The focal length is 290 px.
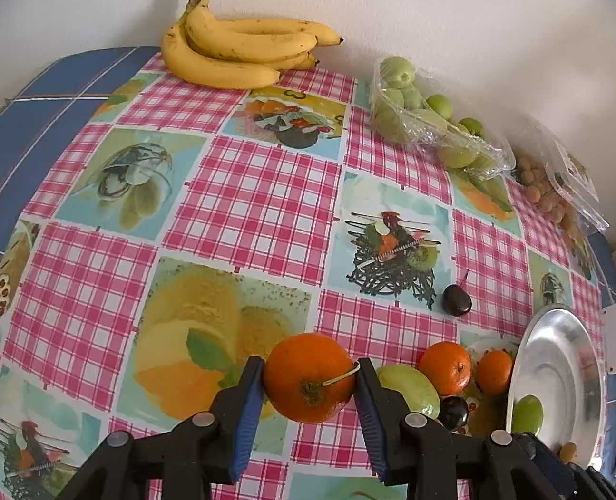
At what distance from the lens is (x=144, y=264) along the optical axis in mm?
192

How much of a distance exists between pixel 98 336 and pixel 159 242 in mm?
85

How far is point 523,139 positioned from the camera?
373 millimetres

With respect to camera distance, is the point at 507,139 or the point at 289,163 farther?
the point at 507,139

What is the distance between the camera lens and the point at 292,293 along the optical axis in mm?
207

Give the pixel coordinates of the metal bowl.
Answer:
(586, 357)

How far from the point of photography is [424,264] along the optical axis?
246 mm

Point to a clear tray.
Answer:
(401, 120)

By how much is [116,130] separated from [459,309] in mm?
373

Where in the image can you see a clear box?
(586,200)

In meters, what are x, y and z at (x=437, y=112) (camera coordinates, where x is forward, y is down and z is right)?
(0.326, -0.185, 0.166)

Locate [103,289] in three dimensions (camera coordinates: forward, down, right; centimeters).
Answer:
(17.6, 2.4, -15.1)

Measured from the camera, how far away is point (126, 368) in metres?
0.156

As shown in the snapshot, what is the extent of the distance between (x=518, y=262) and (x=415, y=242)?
0.156 metres

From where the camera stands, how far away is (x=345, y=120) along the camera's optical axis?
31.8cm

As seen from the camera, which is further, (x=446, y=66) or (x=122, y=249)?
(x=446, y=66)

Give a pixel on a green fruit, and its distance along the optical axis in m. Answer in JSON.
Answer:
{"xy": [528, 413], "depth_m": 0.171}

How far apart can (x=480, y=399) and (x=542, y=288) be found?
0.183 metres

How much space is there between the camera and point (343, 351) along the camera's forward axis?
4.19 inches

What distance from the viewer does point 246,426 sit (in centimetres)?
7.2

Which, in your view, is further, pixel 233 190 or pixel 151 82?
pixel 151 82
